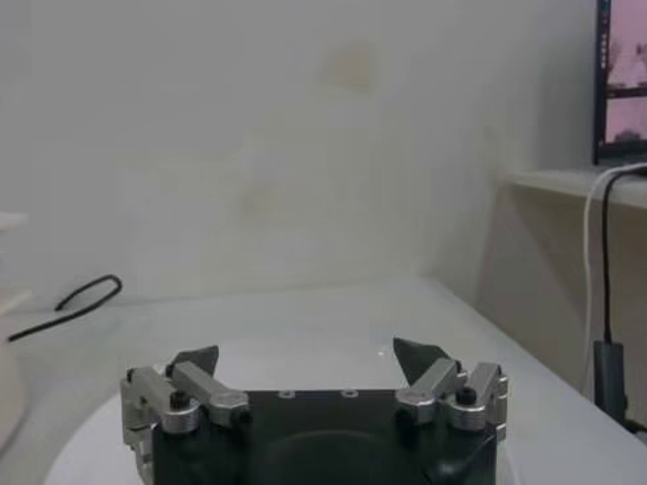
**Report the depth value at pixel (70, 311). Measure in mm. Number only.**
632

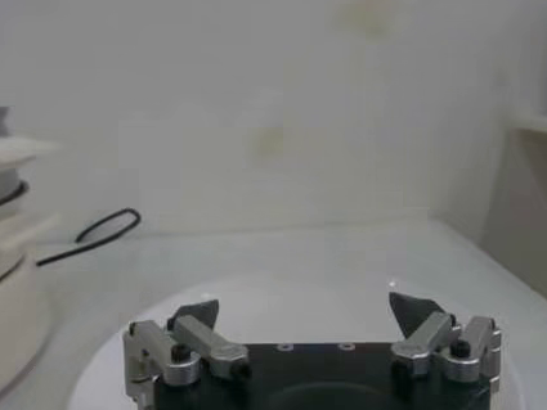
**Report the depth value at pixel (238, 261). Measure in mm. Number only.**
575

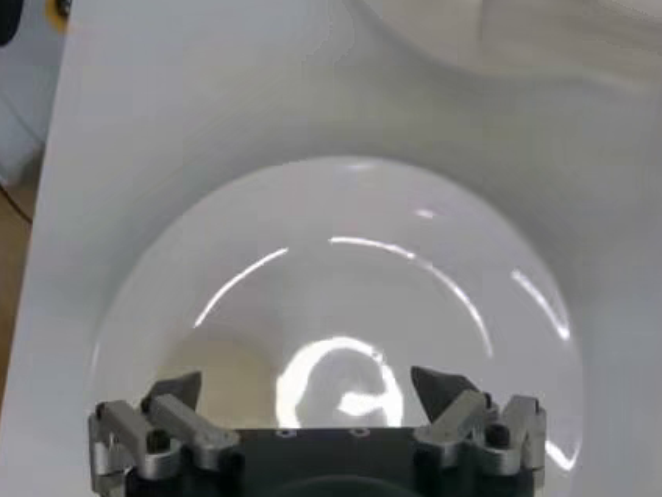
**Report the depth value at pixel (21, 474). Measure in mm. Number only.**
308

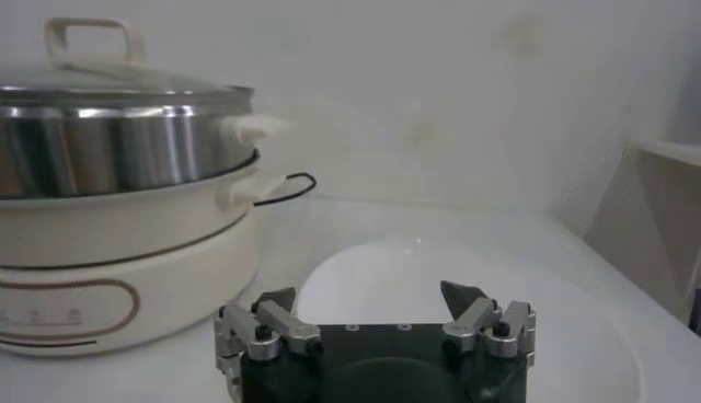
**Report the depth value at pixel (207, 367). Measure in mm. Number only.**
315

